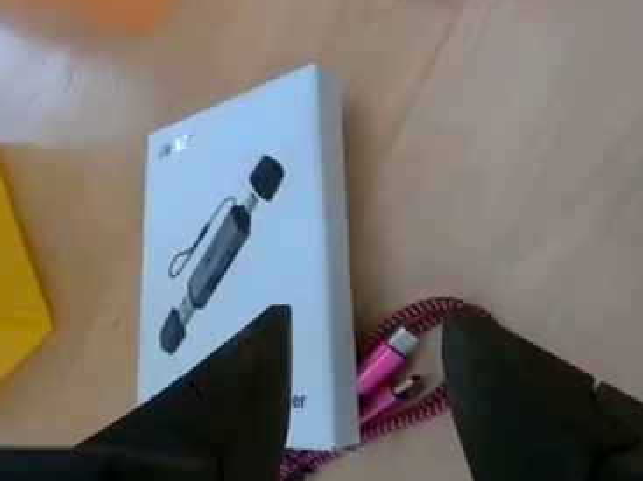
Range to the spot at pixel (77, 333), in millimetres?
245 mm
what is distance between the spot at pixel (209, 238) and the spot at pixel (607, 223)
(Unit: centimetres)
12.0 cm
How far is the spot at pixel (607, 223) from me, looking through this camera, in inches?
6.2 in
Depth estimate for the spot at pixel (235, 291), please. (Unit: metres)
0.179 m
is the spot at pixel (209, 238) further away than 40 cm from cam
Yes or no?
no
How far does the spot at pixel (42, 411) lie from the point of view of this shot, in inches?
9.7 in
